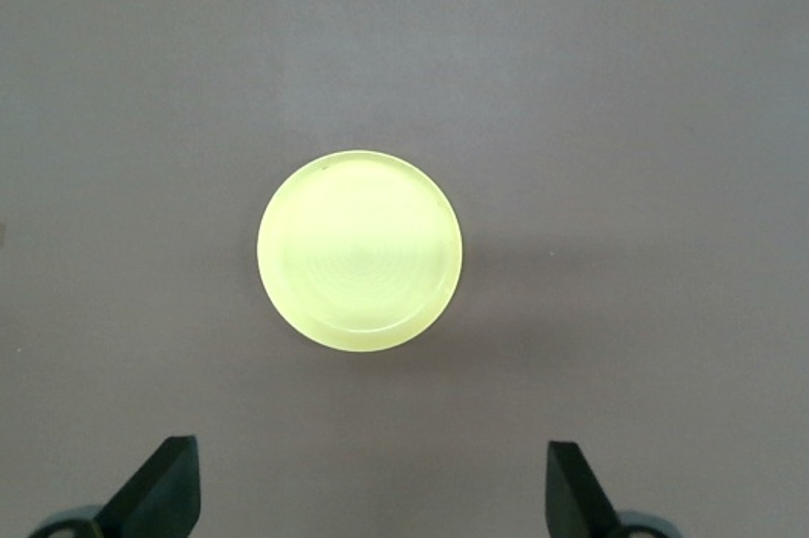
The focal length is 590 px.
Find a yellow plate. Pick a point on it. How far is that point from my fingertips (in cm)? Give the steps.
Where the fingertips would meet: pixel (377, 453), depth ~ 16.4 cm
Yellow plate: pixel (360, 234), depth ~ 54.9 cm
Ahead = object depth - fingertip depth = 54.9 - 16.4 = 38.5 cm
Right of the fingertips ~ -4.2 cm
Down from the fingertips ~ -6.3 cm
Straight-line distance = sqrt(ahead**2 + right**2 + down**2) = sqrt(38.5**2 + (-4.2)**2 + (-6.3)**2) = 39.2 cm
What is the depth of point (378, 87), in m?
0.534
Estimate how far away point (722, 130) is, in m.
0.540
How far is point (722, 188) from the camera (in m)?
0.548
